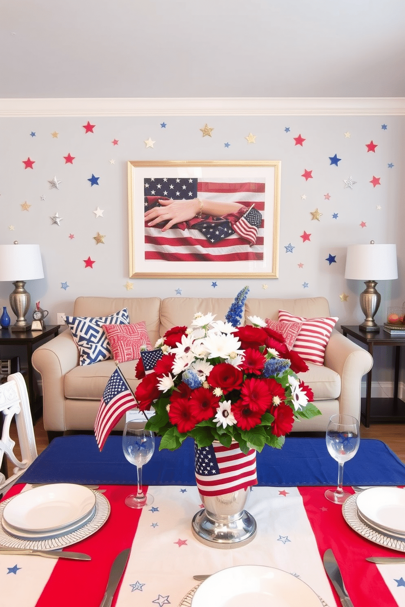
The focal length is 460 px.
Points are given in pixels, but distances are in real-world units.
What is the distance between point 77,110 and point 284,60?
1732mm

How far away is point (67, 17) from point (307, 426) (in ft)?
9.01

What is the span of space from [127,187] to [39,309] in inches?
49.0

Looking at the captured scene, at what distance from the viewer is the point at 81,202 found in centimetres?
385

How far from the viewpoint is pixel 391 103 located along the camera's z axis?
3.71 metres

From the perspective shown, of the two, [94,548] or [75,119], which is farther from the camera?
[75,119]

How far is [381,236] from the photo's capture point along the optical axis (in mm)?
3867

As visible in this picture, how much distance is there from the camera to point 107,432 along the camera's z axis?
1158 millimetres

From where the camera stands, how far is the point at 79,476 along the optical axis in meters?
1.22

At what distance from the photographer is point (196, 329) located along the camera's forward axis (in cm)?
102

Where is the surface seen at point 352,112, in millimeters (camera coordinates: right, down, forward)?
(1219, -1547, 3754)

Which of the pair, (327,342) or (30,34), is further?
(327,342)

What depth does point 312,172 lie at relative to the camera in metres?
3.81

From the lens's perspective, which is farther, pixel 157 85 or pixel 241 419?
pixel 157 85

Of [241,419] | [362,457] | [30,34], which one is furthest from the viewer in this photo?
[30,34]

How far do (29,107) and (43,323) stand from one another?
1.76 metres

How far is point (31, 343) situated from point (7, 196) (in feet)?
4.45

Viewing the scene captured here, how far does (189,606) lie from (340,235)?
348 cm

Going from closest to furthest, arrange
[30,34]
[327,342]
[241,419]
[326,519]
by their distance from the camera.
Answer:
[241,419] → [326,519] → [30,34] → [327,342]

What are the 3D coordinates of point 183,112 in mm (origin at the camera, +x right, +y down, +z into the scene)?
(-157, -1544, 3748)

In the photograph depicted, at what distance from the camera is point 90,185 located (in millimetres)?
3842

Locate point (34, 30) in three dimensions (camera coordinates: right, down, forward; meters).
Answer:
(-0.93, -1.51, 2.56)

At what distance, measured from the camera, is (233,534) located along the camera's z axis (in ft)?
3.14
